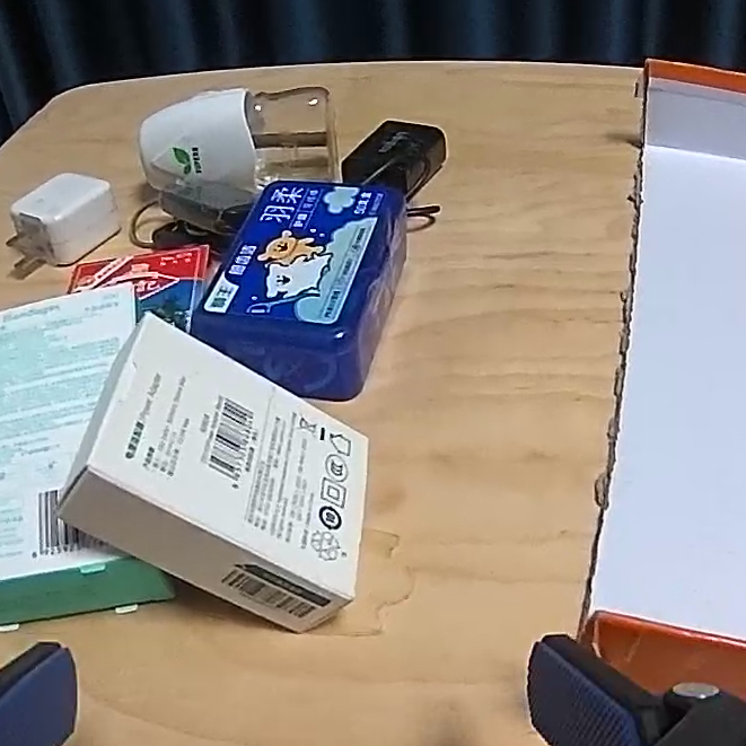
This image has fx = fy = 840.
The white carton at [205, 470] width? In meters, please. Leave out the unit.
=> 0.078
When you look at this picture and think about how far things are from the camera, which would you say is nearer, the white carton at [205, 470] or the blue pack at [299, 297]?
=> white carton
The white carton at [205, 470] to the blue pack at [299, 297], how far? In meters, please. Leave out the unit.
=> 0.098
